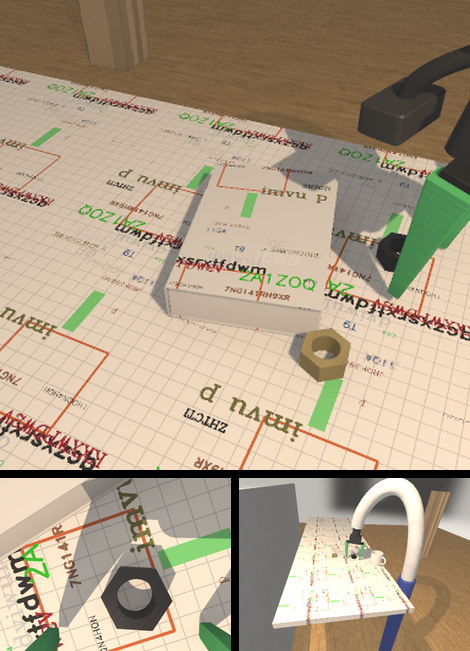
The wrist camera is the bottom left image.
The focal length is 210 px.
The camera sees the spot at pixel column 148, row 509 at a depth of 12.4cm.
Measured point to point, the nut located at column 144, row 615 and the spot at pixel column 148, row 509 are 6.0cm apart.
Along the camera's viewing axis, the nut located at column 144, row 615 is 11.2cm out.
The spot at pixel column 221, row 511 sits 12.3cm from the camera.
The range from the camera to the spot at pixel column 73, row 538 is 12.6cm.
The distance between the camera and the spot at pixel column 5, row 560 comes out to 12.8cm.
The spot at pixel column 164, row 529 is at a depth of 12.4cm.
